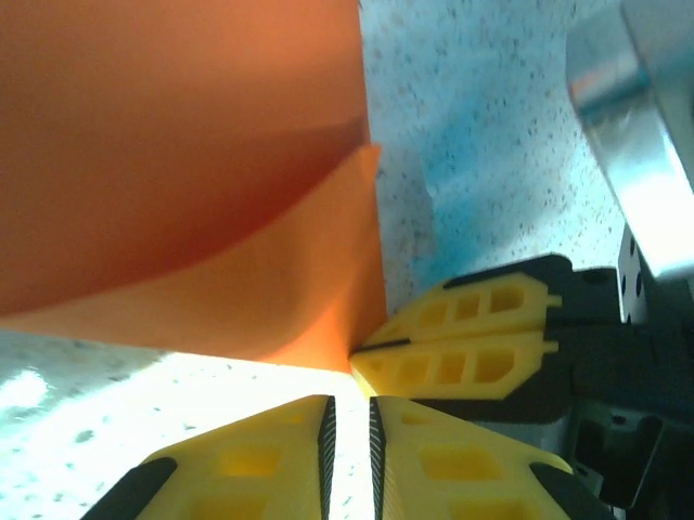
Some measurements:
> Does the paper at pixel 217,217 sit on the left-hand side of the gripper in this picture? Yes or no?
Yes
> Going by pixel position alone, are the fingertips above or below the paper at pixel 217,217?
Below
